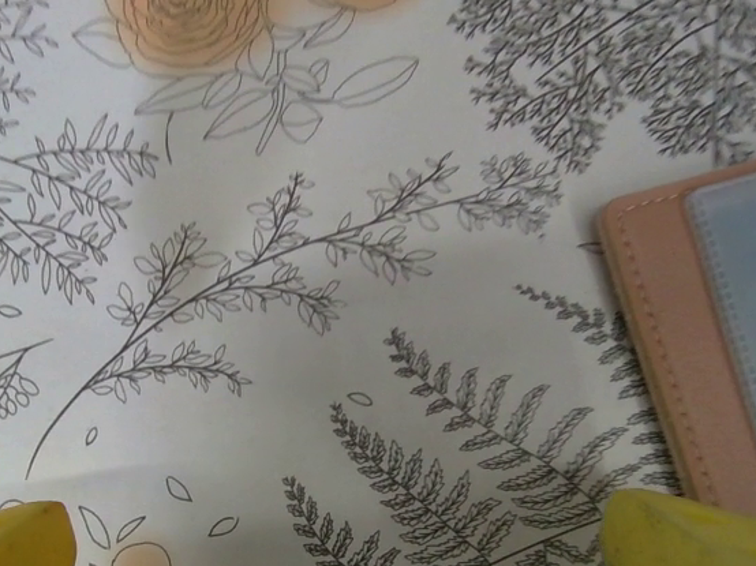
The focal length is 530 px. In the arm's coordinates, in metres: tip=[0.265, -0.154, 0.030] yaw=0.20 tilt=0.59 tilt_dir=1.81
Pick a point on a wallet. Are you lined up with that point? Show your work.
Wallet: pixel (680, 242)
Where the gripper would land: (337, 504)
Offset right in the image ≈ 0.074 m
Offset up in the image ≈ 0.053 m
Image right, in the arm's axes = (cos(yaw), sin(yaw)) = (cos(0.20), sin(0.20)) = (0.980, 0.199)
Image up, in the arm's axes = (-sin(yaw), cos(yaw)) = (-0.199, 0.980)
Move = offset right × image right + offset up × image up = 0.074 × (0.980, 0.199) + 0.053 × (-0.199, 0.980) = (0.062, 0.067) m
Goal = tip + move = (0.265, -0.154) + (0.062, 0.067) = (0.327, -0.087) m
Distance to move = √(0.062² + 0.067²) = 0.091 m
Lined up (within 0.02 m)? 0.091 ≥ 0.02, so no
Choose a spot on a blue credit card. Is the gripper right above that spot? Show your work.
Blue credit card: pixel (722, 210)
Where the gripper would land: (337, 504)
Offset right in the image ≈ 0.084 m
Offset up in the image ≈ 0.061 m
Image right, in the arm's axes = (cos(yaw), sin(yaw)) = (cos(0.20), sin(0.20)) = (0.980, 0.199)
Image up, in the arm's axes = (-sin(yaw), cos(yaw)) = (-0.199, 0.980)
Move = offset right × image right + offset up × image up = 0.084 × (0.980, 0.199) + 0.061 × (-0.199, 0.980) = (0.070, 0.076) m
Goal = tip + move = (0.265, -0.154) + (0.070, 0.076) = (0.335, -0.078) m
Distance to move = √(0.070² + 0.076²) = 0.103 m
Lined up (within 0.02 m)? 0.103 ≥ 0.02, so no
